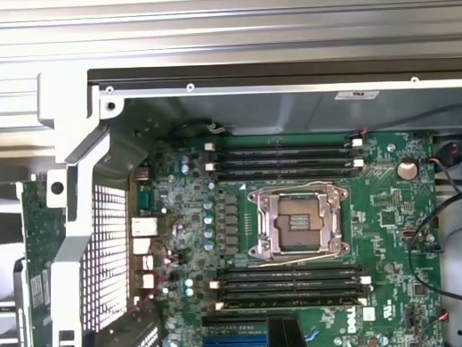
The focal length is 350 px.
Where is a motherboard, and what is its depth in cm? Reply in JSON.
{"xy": [259, 228], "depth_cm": 35.4}
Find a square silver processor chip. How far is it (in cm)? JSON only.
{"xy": [298, 215], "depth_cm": 35.7}
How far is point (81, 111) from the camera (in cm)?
21.4
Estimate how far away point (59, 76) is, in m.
0.214
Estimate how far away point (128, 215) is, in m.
0.327
